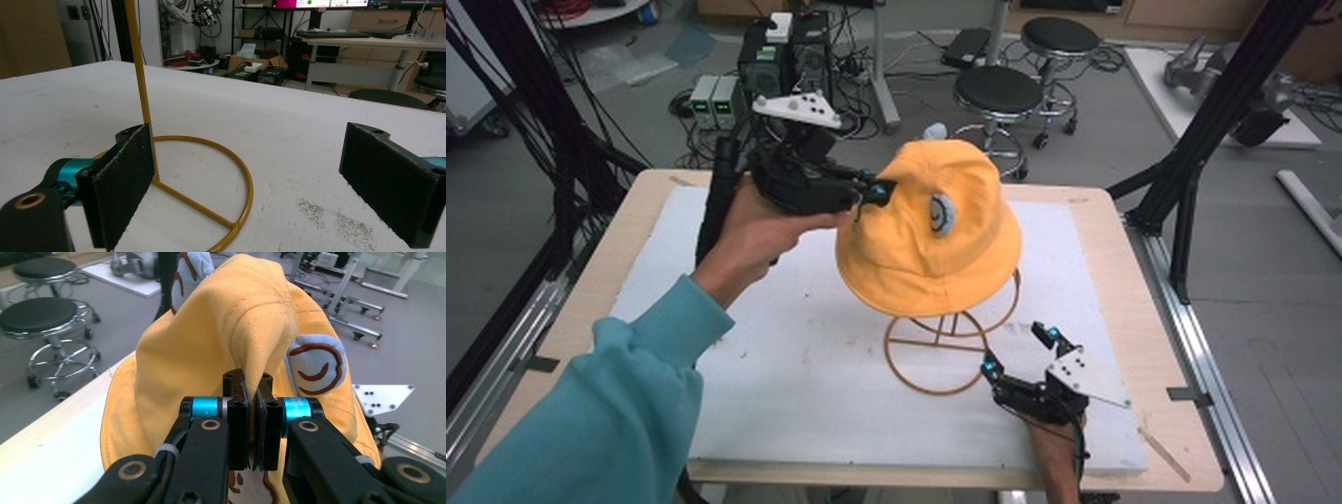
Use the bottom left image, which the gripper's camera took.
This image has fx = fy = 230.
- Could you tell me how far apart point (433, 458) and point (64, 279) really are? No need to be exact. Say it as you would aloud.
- Two hundred thirty centimetres
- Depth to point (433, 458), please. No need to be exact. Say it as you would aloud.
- One hundred twenty-three centimetres
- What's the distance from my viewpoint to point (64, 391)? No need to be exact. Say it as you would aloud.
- One hundred twenty-one centimetres
